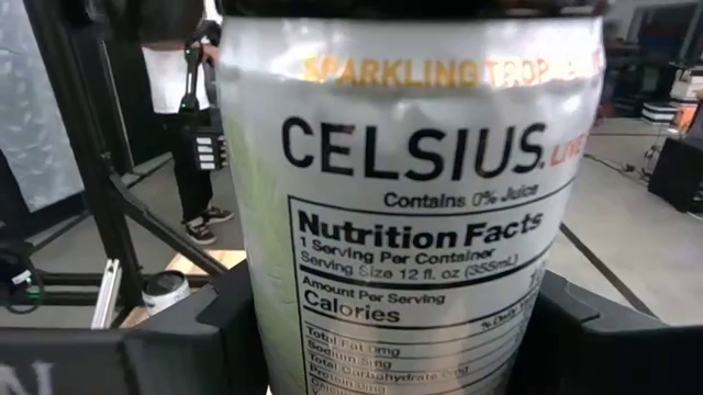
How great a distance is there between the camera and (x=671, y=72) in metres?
4.635

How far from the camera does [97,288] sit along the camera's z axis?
2.294ft

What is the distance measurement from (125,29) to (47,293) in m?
0.787

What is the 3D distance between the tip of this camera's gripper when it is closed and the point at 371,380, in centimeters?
5.1

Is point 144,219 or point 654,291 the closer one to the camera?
point 144,219

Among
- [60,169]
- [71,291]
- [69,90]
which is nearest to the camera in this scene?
[69,90]

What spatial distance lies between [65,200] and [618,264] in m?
3.863

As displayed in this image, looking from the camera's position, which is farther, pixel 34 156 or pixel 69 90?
pixel 34 156

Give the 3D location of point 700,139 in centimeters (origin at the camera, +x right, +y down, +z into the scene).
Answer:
(274.0, -42.6, 275.9)

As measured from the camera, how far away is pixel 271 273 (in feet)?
0.191

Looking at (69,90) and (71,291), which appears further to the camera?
(71,291)

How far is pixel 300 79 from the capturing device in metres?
0.043

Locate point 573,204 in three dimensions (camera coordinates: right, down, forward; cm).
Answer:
(182.7, 8.2, 288.1)

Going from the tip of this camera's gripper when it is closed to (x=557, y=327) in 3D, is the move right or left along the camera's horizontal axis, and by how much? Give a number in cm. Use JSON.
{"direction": "right", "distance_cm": 2.6}

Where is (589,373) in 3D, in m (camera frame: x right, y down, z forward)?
(0.038, 0.028, 0.055)

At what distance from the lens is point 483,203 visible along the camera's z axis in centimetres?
4.8

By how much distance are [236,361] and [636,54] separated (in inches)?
238.79

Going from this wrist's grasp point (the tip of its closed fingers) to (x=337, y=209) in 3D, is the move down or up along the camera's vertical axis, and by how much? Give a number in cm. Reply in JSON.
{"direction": "up", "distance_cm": 1.7}

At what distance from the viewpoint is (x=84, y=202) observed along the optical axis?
112.81 inches

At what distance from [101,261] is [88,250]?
0.715 feet

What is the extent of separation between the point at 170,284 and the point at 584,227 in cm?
283.0

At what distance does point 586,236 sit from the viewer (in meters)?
2.439

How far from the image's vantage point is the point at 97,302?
0.638 meters

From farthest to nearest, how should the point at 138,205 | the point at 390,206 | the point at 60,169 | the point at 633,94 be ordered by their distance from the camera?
the point at 633,94 > the point at 60,169 > the point at 138,205 > the point at 390,206

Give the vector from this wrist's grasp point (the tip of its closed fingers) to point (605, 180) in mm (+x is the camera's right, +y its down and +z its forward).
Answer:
(2384, -150, 3191)

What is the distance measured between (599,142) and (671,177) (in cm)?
156.0

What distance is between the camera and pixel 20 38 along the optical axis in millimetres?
2270
